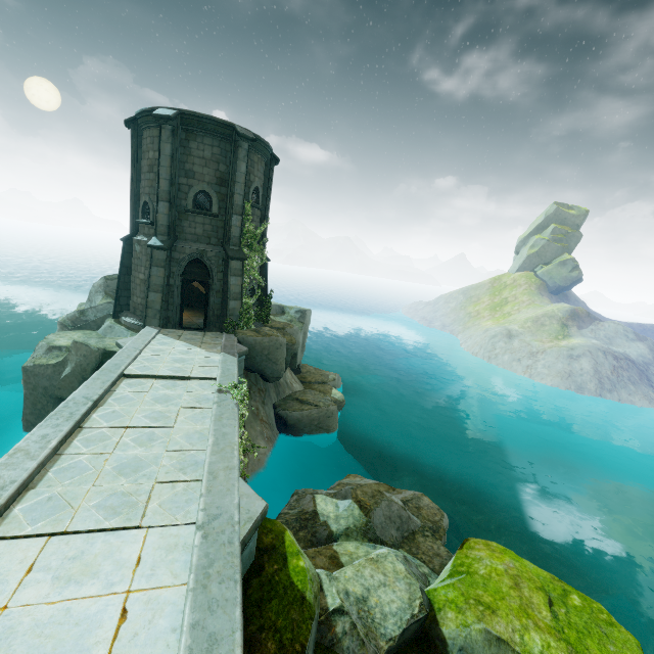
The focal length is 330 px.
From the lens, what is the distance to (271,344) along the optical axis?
16.4m

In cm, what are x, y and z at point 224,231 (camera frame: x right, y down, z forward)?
(-505, -470, 1609)

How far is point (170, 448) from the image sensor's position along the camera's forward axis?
7176 mm

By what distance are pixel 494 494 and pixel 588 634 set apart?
23.4 meters

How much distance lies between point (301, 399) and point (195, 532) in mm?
13726

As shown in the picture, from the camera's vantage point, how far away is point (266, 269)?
771 inches

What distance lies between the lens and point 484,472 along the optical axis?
92.7 ft

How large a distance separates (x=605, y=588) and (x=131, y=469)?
23.5 meters

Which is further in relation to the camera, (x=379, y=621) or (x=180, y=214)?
(x=180, y=214)

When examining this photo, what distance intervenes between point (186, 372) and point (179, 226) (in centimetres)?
813

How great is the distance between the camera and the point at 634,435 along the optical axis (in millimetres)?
28422

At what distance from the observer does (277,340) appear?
1647 centimetres

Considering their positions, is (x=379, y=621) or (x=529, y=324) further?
(x=529, y=324)

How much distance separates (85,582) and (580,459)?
3551 cm

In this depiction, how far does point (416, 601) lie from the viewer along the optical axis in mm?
6754

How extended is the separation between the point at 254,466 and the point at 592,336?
146 ft

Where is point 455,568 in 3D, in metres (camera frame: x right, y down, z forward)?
(3.13, 5.90, 7.98)

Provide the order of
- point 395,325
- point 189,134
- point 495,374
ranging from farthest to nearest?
point 395,325 > point 495,374 > point 189,134

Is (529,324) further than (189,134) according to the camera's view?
Yes

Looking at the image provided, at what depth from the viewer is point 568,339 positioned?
3881 cm

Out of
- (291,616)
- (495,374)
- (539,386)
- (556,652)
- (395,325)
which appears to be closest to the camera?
(291,616)

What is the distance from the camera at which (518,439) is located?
29.1m

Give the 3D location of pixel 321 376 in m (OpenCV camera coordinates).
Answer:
(-0.40, 3.56, 23.50)
